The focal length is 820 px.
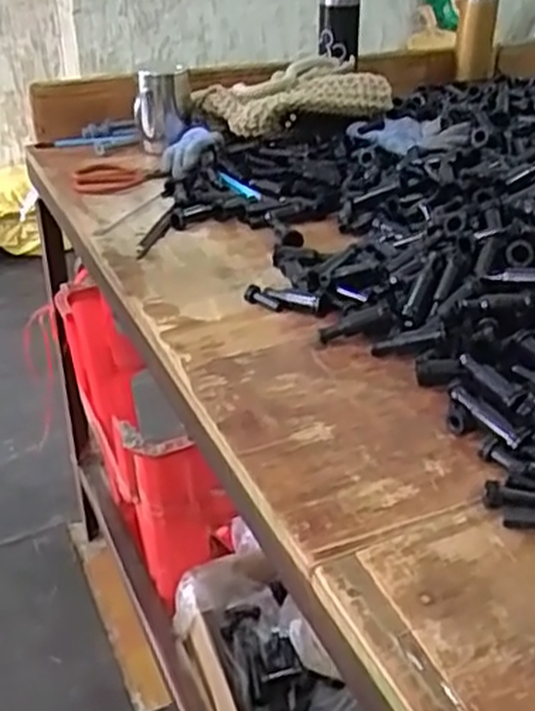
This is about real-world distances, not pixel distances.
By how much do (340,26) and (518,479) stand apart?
875 millimetres

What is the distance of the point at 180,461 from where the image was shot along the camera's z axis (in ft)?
3.222

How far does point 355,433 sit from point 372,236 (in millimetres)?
321

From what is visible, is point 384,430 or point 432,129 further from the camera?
point 432,129

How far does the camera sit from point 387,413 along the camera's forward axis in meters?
0.629

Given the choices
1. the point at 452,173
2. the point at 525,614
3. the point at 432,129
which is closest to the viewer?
the point at 525,614

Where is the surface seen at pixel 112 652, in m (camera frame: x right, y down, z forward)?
(-0.241, 0.460, 1.324)

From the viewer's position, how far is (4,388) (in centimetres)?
187.0

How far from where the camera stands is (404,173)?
95.9cm

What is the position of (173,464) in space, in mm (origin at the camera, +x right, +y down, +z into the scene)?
(-111, 128, 987)

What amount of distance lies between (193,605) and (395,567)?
2.140 ft

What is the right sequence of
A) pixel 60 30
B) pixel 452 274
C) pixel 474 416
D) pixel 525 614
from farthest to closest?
pixel 60 30 → pixel 452 274 → pixel 474 416 → pixel 525 614

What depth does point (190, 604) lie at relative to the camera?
1.102 m

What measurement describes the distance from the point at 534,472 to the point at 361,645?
0.563 feet

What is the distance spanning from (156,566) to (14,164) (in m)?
1.872

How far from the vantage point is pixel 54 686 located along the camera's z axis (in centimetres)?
129.4

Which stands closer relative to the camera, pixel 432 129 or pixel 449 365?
pixel 449 365

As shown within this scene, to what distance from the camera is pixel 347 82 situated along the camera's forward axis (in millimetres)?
1050

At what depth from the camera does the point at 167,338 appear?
721mm

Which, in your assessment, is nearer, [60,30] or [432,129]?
[432,129]

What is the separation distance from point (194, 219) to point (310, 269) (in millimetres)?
191

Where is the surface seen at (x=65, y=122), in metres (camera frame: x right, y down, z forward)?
(-0.300, -0.347, 1.197)

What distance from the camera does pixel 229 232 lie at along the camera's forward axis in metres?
0.907
